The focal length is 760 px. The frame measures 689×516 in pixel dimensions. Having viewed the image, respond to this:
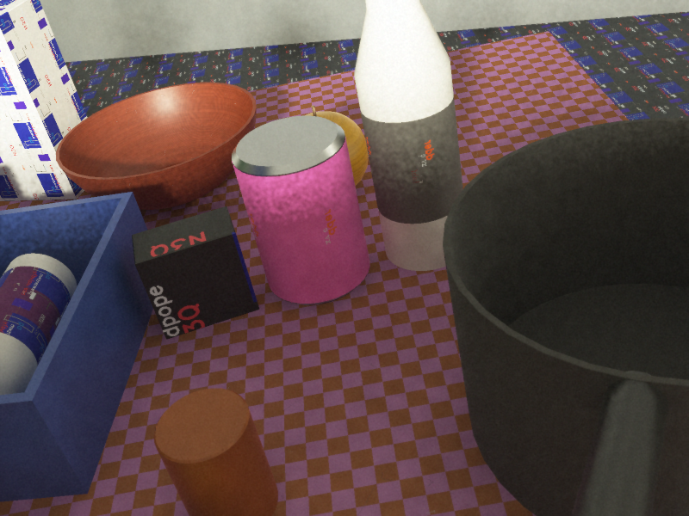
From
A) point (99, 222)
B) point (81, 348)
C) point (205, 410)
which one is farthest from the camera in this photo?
point (99, 222)

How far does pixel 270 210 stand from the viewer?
0.475m

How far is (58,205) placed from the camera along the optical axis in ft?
1.783

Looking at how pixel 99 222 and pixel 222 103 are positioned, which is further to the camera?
pixel 222 103

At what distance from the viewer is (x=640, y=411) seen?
255mm

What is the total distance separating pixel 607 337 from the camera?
1.452 ft

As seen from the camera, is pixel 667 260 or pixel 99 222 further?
pixel 99 222

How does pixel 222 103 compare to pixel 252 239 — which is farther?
pixel 222 103

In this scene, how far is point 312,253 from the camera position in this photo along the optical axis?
49.1cm

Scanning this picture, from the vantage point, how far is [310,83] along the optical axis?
0.835m

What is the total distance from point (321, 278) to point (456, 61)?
1.330 ft

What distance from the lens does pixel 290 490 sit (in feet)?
1.311

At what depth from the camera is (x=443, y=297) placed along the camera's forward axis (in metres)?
0.503

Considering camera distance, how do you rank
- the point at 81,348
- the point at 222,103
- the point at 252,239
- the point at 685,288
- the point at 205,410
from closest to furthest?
the point at 205,410, the point at 81,348, the point at 685,288, the point at 252,239, the point at 222,103

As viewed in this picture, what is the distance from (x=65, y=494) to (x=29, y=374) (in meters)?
0.090

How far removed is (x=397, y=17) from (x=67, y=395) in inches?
11.06

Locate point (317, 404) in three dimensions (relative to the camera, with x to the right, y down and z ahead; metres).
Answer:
(-0.016, 0.086, 0.446)

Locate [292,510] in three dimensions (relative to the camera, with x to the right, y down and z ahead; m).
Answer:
(-0.027, 0.129, 0.389)

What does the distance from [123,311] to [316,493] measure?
0.188 meters

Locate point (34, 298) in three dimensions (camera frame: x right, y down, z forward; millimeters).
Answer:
(-206, 27, 505)

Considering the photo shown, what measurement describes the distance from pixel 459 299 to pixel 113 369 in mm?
245

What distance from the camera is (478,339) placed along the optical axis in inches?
12.88

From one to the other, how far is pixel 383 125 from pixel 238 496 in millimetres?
235
